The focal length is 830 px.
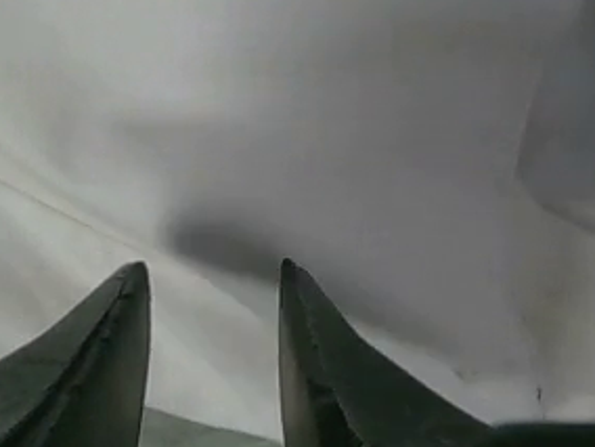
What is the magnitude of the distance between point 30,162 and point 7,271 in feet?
0.10

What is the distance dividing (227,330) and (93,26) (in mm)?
82

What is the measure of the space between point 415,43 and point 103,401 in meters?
0.09

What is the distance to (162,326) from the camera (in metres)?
0.20

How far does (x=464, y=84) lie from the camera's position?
0.525 feet

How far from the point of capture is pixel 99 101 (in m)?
0.16

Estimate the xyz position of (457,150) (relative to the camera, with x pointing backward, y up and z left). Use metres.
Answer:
(-0.169, 0.015, -0.032)

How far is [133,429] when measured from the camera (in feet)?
0.41

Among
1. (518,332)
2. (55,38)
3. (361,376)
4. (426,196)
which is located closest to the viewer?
(361,376)

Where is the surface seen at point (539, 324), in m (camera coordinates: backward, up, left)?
(-0.199, -0.023, -0.057)

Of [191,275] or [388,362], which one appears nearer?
[388,362]

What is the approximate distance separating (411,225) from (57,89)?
0.08 m

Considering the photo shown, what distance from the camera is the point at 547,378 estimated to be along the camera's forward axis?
21.0 cm

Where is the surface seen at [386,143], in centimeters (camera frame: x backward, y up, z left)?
(-16.7, 1.6, -1.8)

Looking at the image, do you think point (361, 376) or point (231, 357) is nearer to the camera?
point (361, 376)

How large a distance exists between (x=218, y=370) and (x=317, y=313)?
0.316ft

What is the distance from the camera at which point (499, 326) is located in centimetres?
19.8

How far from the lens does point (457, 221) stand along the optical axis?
18.0cm

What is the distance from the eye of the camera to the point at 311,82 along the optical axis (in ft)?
0.52

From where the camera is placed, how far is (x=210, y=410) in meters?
0.22

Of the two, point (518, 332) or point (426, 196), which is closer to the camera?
point (426, 196)

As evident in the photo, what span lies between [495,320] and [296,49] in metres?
0.08

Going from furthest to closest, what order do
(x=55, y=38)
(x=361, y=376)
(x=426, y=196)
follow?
(x=426, y=196) > (x=55, y=38) > (x=361, y=376)
